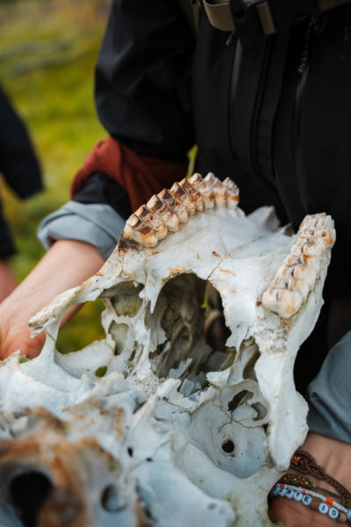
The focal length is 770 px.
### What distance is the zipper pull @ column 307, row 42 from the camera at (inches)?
The distance between the lens and the zipper pull @ column 307, row 42 is 30.2 inches.

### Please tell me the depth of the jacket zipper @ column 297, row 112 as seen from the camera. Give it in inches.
The depth of the jacket zipper @ column 297, row 112 is 31.0 inches.

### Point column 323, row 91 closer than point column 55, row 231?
yes

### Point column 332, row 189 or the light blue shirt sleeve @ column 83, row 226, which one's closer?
Of the light blue shirt sleeve @ column 83, row 226 and point column 332, row 189, the shallower in depth is point column 332, row 189.

